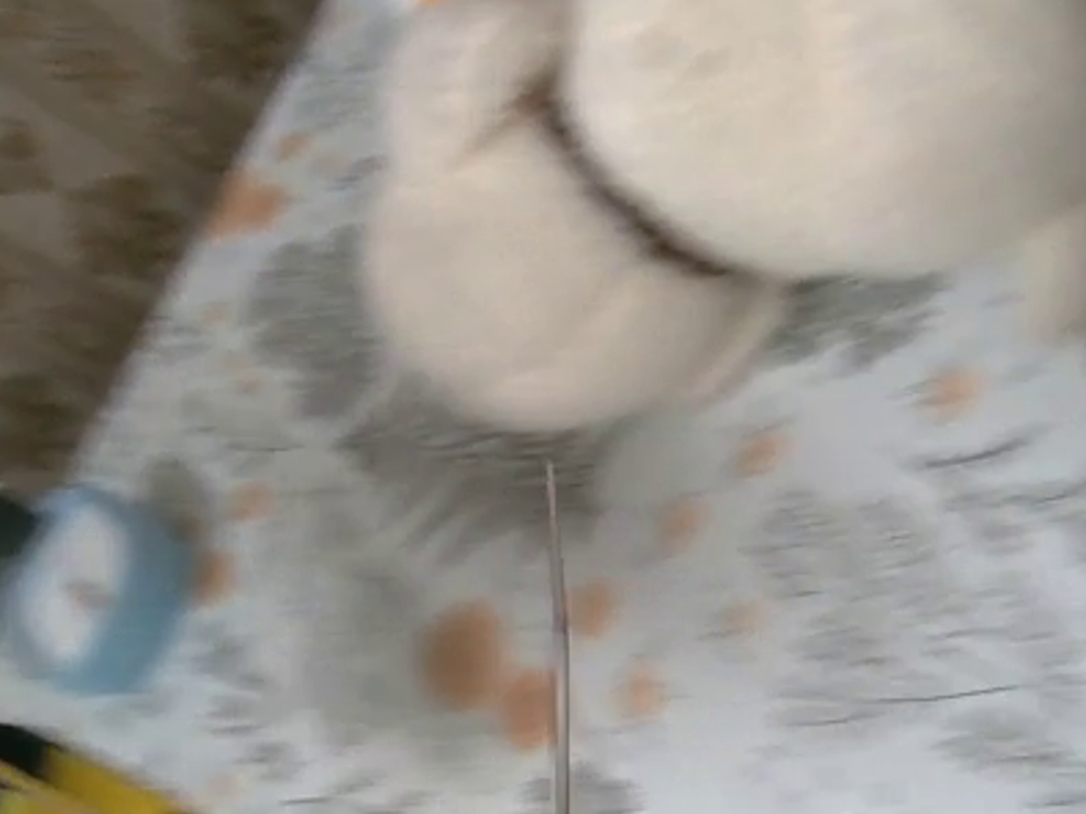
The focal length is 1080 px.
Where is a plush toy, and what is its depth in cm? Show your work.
Pixel: (523, 292)
Edges: (393, 55), (649, 406)
Size in the image = √((649 − 393)² + (406 − 55)²) = 434 px
Real size ≈ 12.5 cm
Distance from the camera = focal length × real size ÷ size in the image = 1080 × 12.5 ÷ 434 = 31.1 cm
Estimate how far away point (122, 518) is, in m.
0.51
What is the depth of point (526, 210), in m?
0.29
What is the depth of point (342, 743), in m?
0.42
